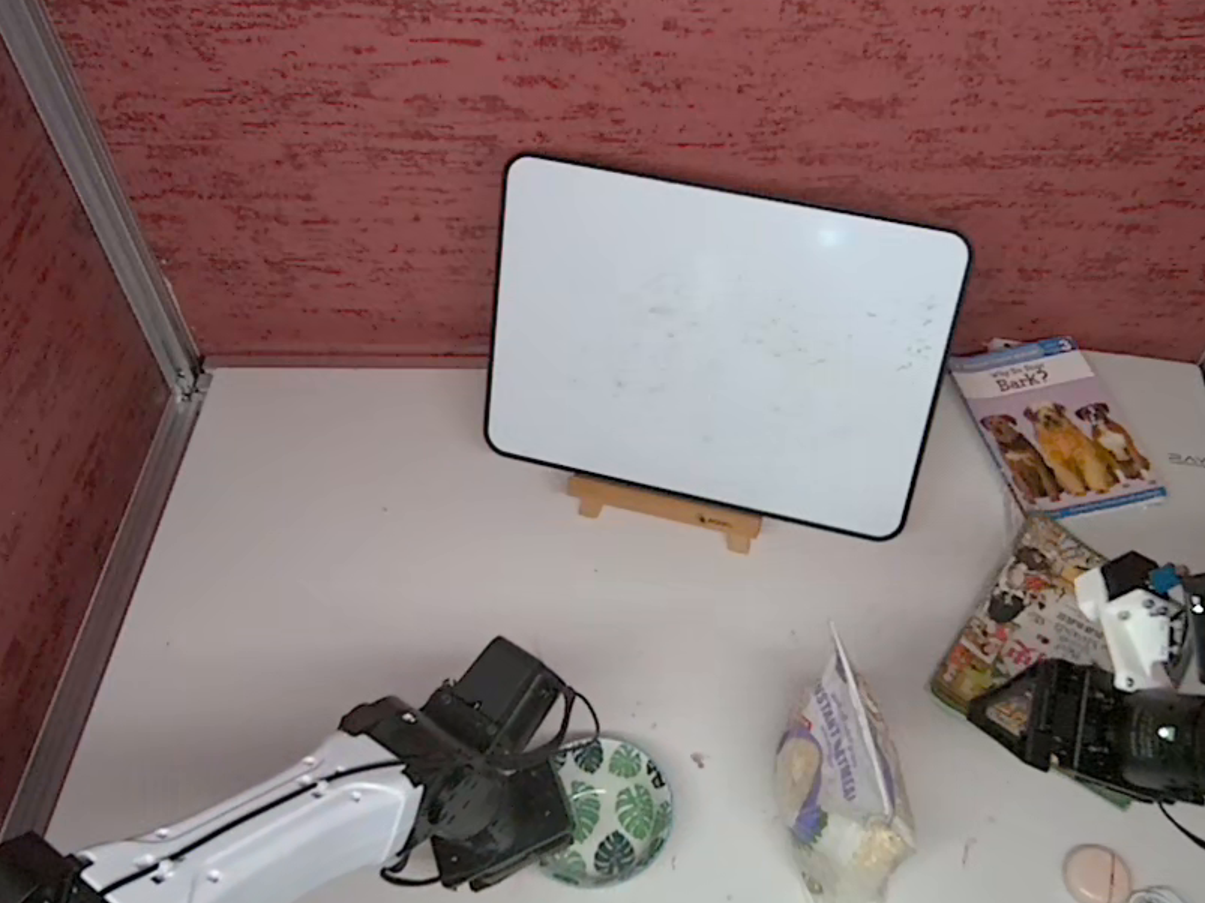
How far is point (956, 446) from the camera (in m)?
1.163
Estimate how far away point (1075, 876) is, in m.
0.862
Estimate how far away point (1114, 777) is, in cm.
65.1
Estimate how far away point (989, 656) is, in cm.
99.0
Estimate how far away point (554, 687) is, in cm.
72.8
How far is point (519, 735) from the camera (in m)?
0.717
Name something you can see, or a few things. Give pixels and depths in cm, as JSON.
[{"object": "dog cover book", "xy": [1064, 449], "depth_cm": 113.1}, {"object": "white whiteboard black frame", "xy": [769, 365], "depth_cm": 97.5}, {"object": "wooden whiteboard easel stand", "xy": [742, 533], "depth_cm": 105.1}]
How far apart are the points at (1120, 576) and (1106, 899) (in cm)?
31.0
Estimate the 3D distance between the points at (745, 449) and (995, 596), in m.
0.277
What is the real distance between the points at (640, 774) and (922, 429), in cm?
39.0
